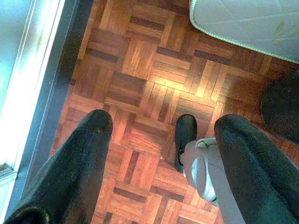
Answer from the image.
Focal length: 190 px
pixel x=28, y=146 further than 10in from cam yes
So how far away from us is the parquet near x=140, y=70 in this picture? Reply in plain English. From where the picture was taken, the parquet near x=140, y=70 is about 64.7cm away.
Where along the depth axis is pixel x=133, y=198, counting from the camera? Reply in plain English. From where the picture was taken, pixel x=133, y=198 is about 67.6cm away.
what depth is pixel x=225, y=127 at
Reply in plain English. Pixel x=225, y=127 lies at roughly 9.5cm from the camera.
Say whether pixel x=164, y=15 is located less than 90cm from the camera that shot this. yes
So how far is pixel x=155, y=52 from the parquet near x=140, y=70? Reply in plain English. A string stretched from pixel x=155, y=52 to the parquet near x=140, y=70 would measure 7.9cm.
